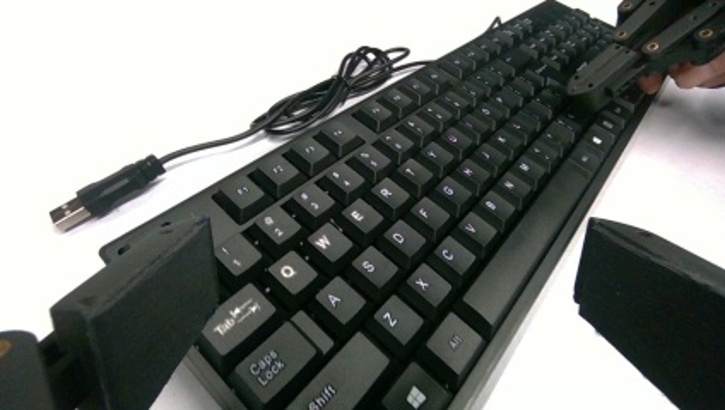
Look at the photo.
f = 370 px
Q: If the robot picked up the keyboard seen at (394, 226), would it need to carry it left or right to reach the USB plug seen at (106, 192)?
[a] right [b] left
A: [b] left
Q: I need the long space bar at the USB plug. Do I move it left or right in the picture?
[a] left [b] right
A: [a] left
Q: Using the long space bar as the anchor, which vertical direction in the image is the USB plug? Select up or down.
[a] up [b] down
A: [a] up
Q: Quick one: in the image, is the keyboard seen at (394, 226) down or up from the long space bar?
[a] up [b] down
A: [a] up
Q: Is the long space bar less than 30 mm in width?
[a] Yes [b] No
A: [a] Yes
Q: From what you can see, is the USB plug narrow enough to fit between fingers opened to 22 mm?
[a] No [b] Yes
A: [b] Yes
